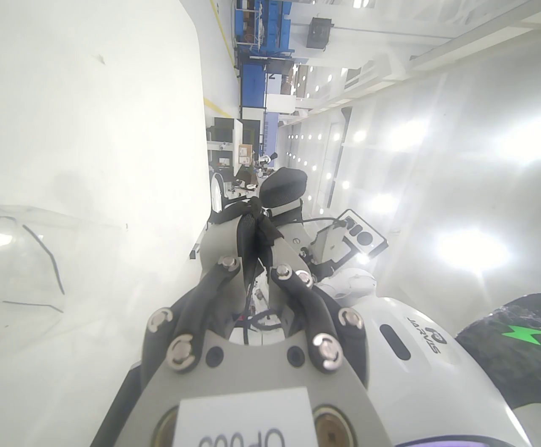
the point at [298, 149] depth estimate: 664.0 centimetres.
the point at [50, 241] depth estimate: 17.6 centimetres.
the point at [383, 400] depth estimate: 31.2 centimetres.
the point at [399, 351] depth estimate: 35.1 centimetres.
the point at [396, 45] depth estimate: 400.0 centimetres.
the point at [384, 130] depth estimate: 438.7 centimetres.
